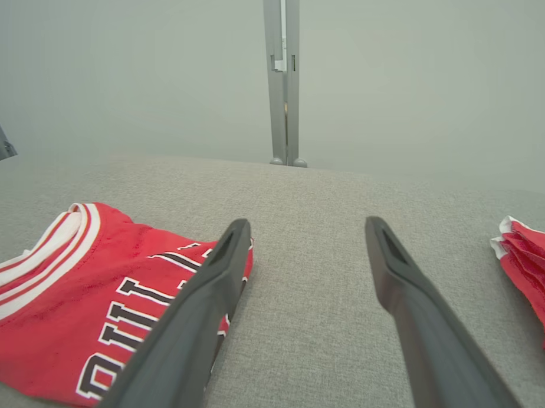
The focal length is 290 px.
Say the depth of pixel (476, 200). Use centimeters. Round it. Leave out the unit.
Answer: 38
Pixel (479, 168) nearer to the lens than pixel (12, 278)? True or false?
Answer: False
Estimate depth: pixel (180, 265). Use centimeters. Round it. Leave out the unit.
Answer: 24
Between pixel (525, 46) and pixel (148, 58), what's closest to the camera?
Answer: pixel (525, 46)
distance pixel (525, 46) and pixel (12, 278)
Use centimeters. Round it. Leave out the unit.
Answer: 86
